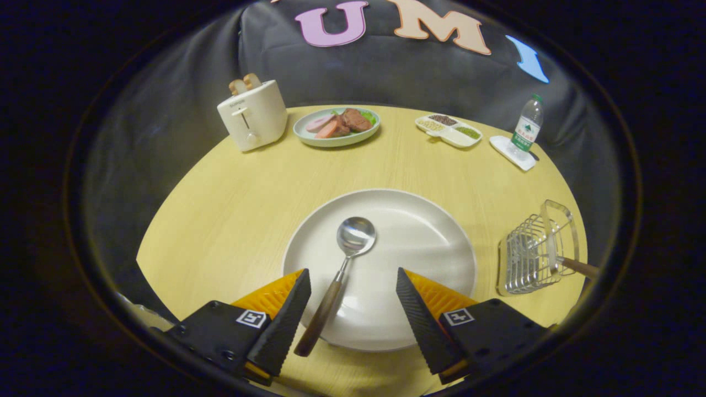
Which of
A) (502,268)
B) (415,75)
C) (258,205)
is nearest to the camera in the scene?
(502,268)

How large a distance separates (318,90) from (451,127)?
545mm

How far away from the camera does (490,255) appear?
0.186 meters

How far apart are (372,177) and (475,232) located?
0.190 metres

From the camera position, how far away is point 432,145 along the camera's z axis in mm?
358

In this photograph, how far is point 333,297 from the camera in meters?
0.146

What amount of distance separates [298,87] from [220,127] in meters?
0.488

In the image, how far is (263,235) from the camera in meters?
0.233

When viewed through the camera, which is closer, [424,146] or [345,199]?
[345,199]

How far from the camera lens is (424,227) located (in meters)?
0.215

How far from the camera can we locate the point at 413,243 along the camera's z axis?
0.670 ft

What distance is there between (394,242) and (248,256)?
0.199 m

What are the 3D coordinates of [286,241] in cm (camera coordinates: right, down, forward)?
(-9.3, 5.5, 22.4)

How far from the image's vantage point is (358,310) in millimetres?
161

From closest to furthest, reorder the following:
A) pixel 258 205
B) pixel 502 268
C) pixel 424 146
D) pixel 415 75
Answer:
1. pixel 502 268
2. pixel 258 205
3. pixel 424 146
4. pixel 415 75

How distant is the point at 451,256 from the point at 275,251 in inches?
8.71

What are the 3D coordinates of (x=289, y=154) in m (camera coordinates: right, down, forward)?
(-0.146, -0.127, 0.360)

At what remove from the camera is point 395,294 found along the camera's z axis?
16.9 centimetres

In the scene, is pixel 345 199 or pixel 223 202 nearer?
pixel 345 199

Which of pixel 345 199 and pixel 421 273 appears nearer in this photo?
pixel 421 273

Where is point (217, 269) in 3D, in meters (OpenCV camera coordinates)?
(-0.210, 0.111, 0.196)

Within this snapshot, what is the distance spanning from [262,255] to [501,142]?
619 millimetres

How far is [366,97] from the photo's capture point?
0.582 m
